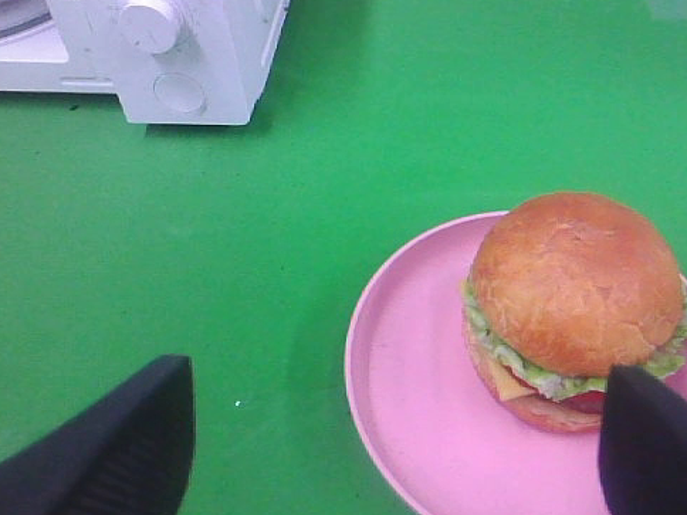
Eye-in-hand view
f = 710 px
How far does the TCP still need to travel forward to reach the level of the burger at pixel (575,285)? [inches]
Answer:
6.7
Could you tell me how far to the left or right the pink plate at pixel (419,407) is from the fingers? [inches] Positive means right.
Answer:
+0.4
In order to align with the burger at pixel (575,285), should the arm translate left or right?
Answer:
right
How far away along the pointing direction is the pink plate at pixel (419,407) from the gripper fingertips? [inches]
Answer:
7.9
